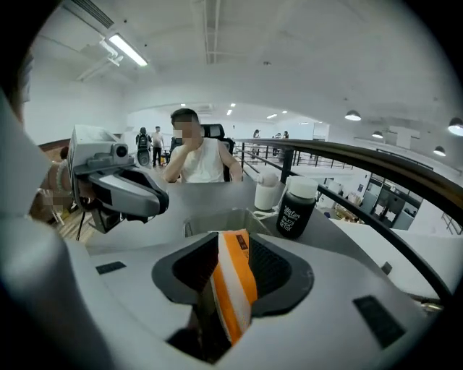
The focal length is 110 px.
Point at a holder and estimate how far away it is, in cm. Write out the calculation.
Location: (213, 220)
Edges: (184, 224), (261, 221)
Apparent size = √((261 − 184)² + (224 − 221)²) = 77 px
True size ≈ 14.1 cm
Depth = focal length × true size / apparent size = 110 × 14.1 / 77 = 20.1 cm
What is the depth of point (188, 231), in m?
0.181
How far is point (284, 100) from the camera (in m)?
2.714
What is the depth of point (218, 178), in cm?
86.7
